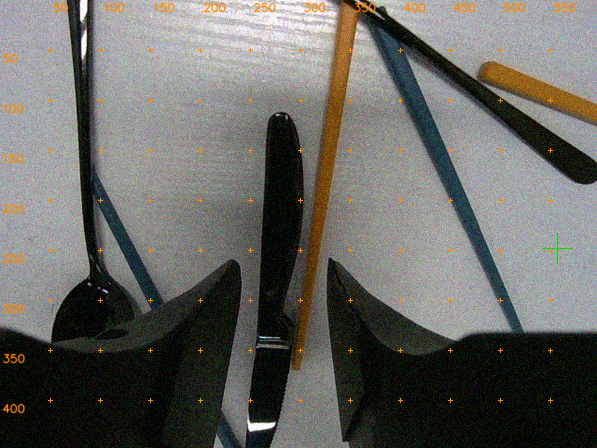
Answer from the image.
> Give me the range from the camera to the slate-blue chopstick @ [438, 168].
160 mm.
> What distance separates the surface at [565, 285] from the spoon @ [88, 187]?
235 mm.
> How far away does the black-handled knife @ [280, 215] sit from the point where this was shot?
160 mm.
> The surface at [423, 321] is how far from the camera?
192 mm.
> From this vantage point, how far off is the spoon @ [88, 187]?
154 mm.
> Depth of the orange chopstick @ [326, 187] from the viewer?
160 mm.
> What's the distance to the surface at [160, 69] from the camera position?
141 mm.
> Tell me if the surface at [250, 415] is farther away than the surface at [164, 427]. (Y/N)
Y.
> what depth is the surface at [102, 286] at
168 mm.
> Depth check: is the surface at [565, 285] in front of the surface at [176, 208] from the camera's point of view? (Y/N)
N.
